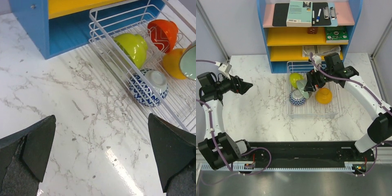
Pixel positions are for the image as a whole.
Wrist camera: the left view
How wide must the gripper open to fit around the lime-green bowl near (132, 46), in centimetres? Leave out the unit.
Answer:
8.8
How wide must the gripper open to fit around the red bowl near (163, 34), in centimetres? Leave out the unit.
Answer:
9.0
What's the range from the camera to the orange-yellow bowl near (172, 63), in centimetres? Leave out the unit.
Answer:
50.5
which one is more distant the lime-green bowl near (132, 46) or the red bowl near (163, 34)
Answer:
red bowl
